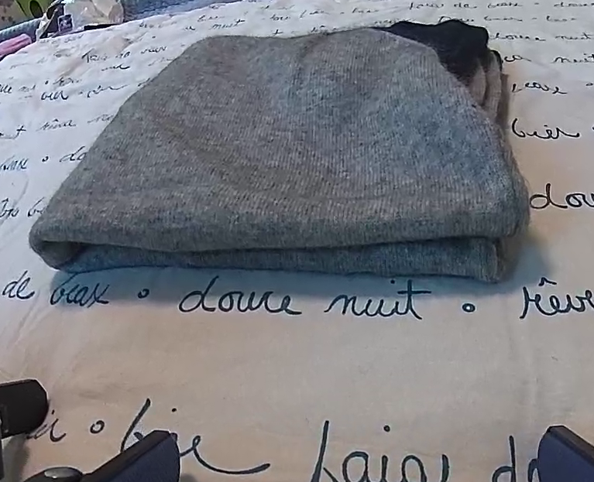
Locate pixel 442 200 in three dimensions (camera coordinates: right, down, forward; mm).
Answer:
(51, -15, 199)

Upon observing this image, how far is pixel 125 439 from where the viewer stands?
6.84 inches

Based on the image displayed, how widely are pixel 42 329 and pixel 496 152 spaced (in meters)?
0.196

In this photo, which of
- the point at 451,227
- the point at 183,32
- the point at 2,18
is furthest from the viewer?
the point at 2,18

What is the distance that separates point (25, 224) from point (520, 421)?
0.285 meters

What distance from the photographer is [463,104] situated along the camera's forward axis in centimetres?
21.2

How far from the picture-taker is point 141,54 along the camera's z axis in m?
0.602

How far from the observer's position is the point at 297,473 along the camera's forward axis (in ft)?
0.493

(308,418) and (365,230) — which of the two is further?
(365,230)

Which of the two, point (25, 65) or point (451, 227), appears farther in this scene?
point (25, 65)

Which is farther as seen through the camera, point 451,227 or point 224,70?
point 224,70

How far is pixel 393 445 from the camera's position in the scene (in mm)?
151

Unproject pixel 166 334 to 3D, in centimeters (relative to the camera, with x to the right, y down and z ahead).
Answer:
(-4.9, 3.4, 21.1)

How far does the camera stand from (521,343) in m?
0.171

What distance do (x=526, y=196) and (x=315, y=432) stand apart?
0.349ft

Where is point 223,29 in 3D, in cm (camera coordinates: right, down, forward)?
(-8.6, -24.0, 62.2)

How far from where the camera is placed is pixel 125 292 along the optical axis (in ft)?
0.780

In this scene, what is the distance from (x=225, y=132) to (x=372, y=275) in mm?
107

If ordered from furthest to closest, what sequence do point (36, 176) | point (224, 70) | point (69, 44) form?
1. point (69, 44)
2. point (36, 176)
3. point (224, 70)

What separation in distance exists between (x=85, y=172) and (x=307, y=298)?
12.4 cm

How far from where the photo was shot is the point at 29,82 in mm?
620

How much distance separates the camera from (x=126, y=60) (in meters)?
0.593

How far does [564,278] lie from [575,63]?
0.817ft
